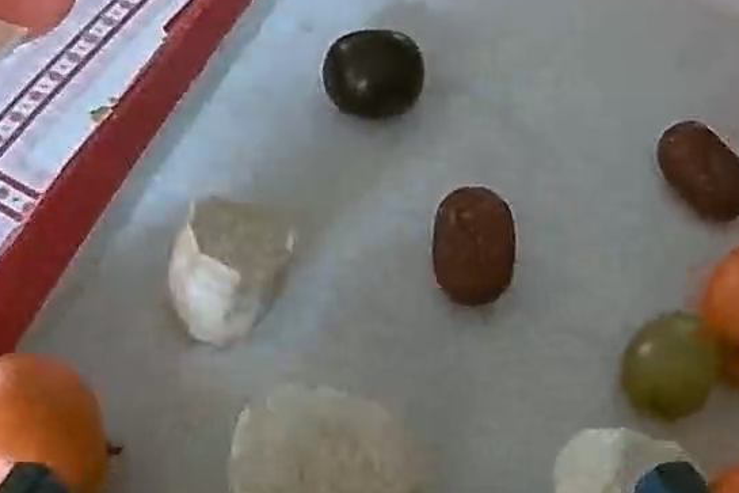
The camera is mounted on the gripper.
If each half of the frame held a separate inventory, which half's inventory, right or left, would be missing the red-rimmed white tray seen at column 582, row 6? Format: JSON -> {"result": "left"}
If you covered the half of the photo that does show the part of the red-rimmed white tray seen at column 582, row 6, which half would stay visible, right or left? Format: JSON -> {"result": "left"}
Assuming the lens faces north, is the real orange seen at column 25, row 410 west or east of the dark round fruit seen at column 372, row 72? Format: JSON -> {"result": "west"}
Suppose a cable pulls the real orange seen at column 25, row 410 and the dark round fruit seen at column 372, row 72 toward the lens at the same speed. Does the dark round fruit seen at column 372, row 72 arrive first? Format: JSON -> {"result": "no"}
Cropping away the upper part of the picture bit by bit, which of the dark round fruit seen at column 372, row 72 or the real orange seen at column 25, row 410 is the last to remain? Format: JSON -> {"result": "the real orange"}
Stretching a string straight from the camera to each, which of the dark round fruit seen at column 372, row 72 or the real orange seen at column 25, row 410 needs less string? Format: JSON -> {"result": "the real orange"}
